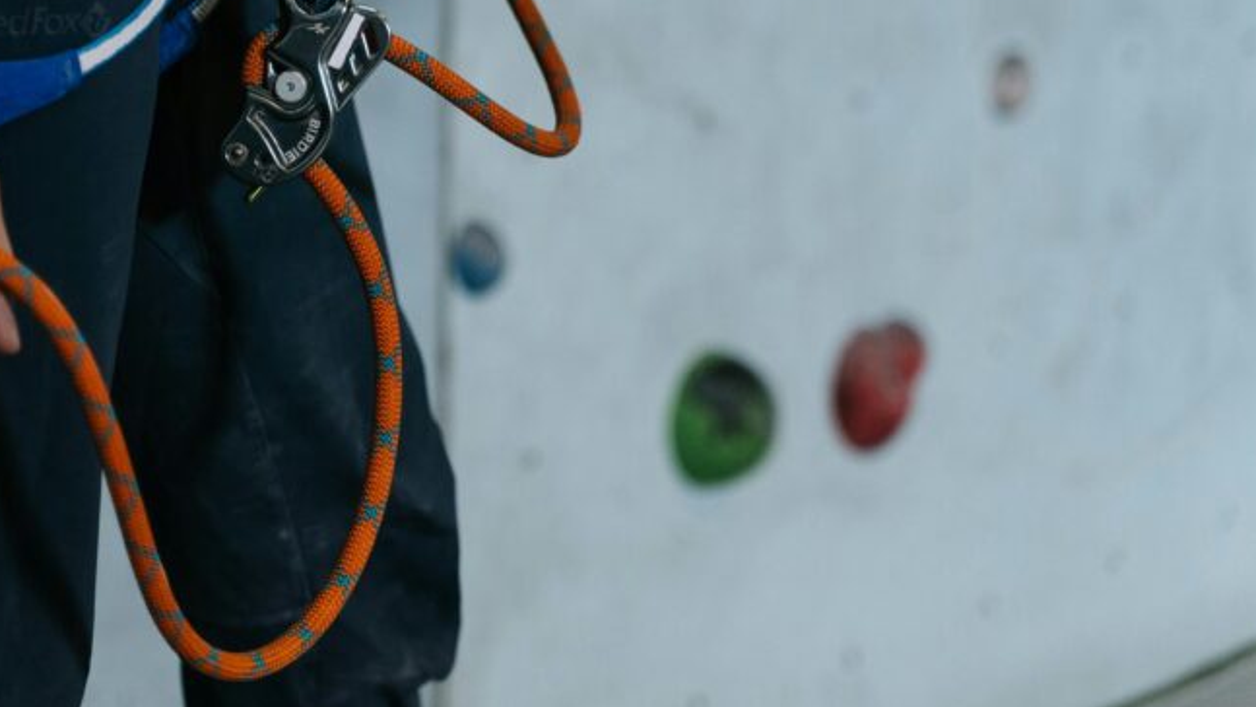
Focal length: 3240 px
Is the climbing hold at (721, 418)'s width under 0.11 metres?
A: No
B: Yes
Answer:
B
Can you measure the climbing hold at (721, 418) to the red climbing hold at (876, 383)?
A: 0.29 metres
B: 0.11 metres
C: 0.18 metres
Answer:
C
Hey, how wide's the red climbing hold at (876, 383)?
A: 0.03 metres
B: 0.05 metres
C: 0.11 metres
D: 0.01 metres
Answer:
B
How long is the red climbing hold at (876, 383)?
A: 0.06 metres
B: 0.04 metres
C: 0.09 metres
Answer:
C
